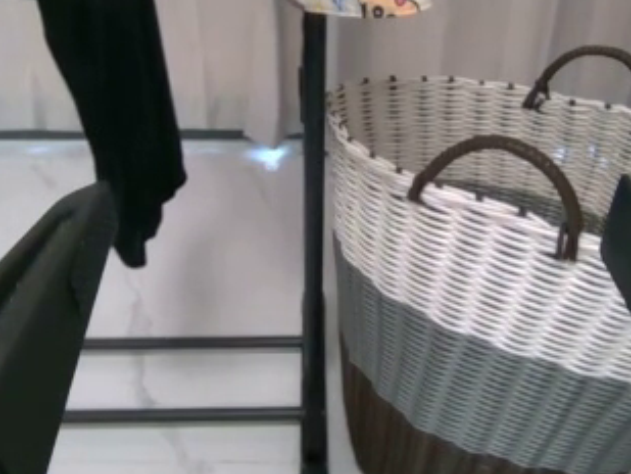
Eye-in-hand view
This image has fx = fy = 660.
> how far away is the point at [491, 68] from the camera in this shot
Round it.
about 156 centimeters
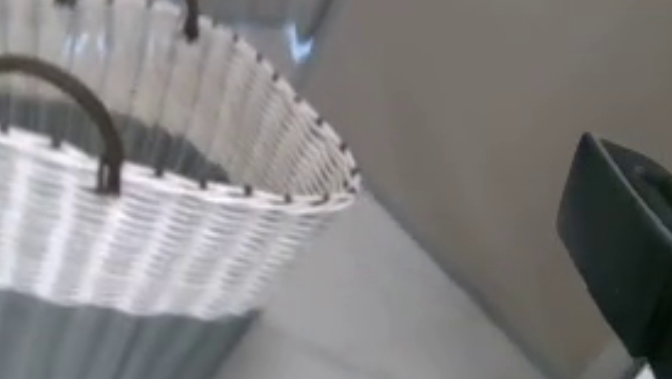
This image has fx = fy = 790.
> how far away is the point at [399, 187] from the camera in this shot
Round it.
about 143 centimeters
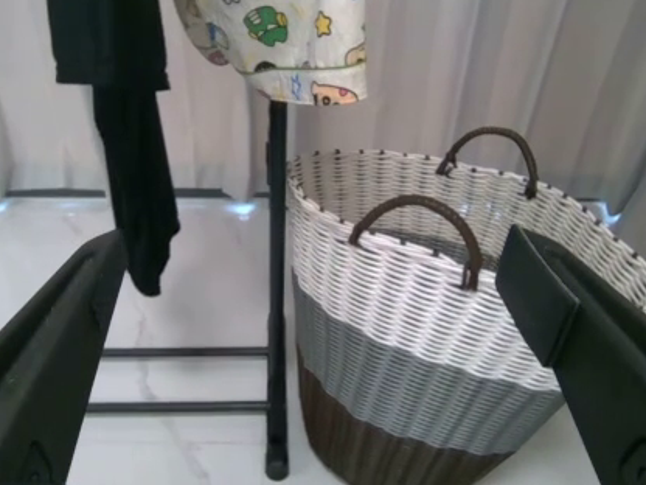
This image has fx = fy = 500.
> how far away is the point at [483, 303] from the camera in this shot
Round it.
about 57 centimeters
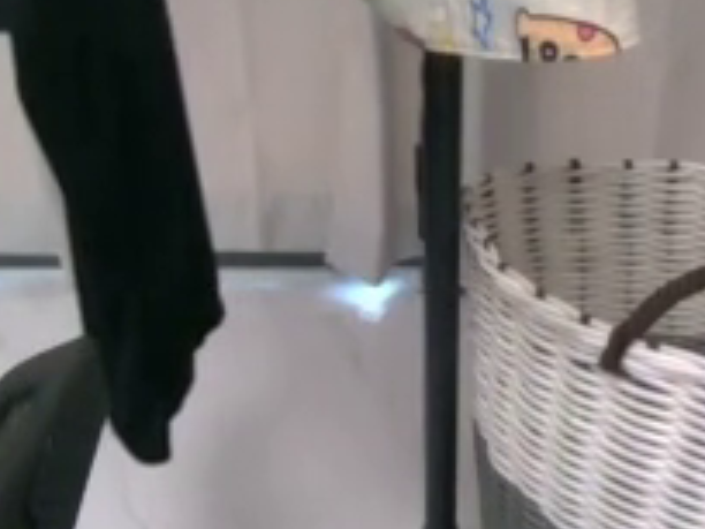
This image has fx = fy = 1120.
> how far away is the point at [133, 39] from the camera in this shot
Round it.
about 68 centimeters
